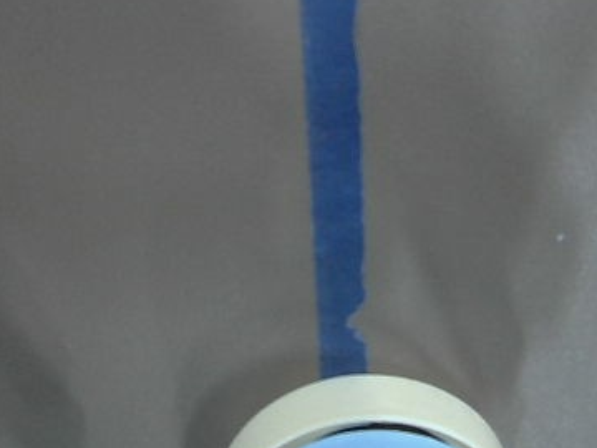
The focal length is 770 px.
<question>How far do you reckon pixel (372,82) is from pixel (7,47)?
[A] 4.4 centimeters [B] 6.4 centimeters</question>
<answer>[B] 6.4 centimeters</answer>
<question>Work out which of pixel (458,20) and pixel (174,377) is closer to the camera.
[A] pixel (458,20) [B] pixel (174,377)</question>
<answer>[A] pixel (458,20)</answer>
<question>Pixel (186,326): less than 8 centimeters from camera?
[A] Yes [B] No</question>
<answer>[B] No</answer>
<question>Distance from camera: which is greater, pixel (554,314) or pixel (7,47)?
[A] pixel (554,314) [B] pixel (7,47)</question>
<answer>[A] pixel (554,314)</answer>
